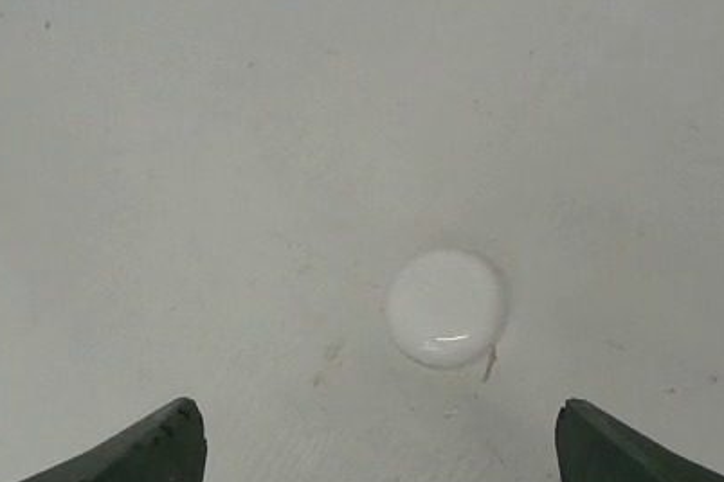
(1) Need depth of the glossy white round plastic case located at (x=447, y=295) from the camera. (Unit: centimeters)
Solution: 29.0 centimeters
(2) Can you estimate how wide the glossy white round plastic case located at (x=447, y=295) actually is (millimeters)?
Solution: 49 millimeters
